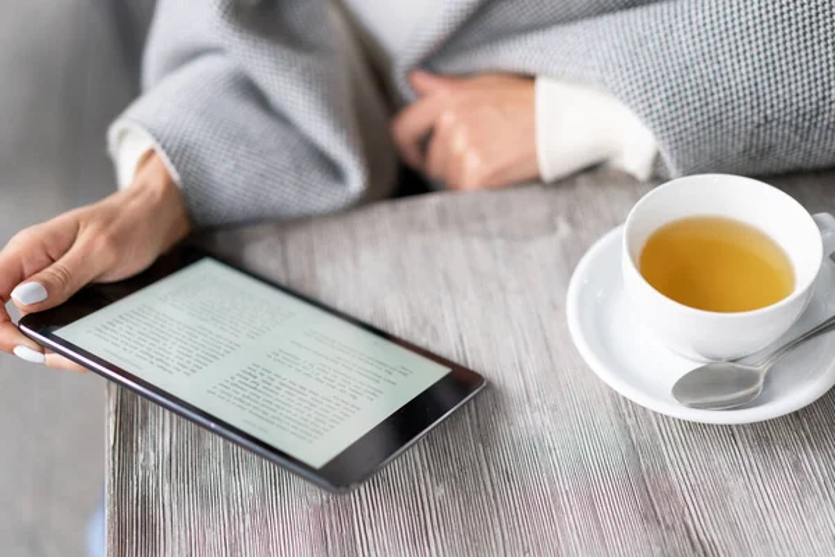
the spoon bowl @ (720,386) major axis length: 39mm.
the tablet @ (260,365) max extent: 193mm.
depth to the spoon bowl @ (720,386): 505mm.
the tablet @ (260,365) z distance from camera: 538mm.
